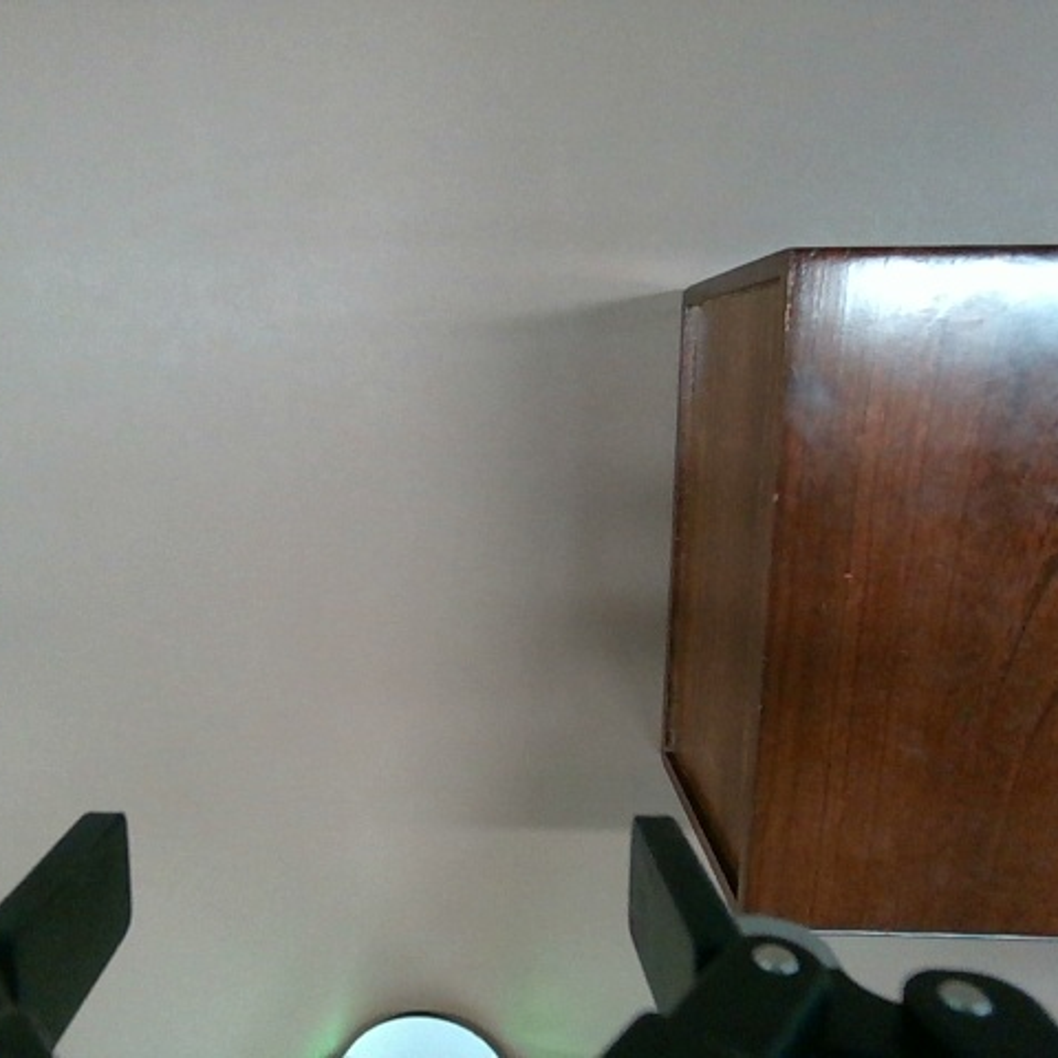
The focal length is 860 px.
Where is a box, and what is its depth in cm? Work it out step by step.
Position in the image: (911, 574)
Endpoints: (897, 250), (897, 926)
Apparent span = 926 - 250 = 676 px
Physical span: about 33.6 cm
Distance = focal length * physical span / apparent span = 860 * 33.6 / 676 = 42.7 cm
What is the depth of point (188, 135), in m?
0.587
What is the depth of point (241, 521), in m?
0.637
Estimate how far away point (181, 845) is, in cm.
69.1
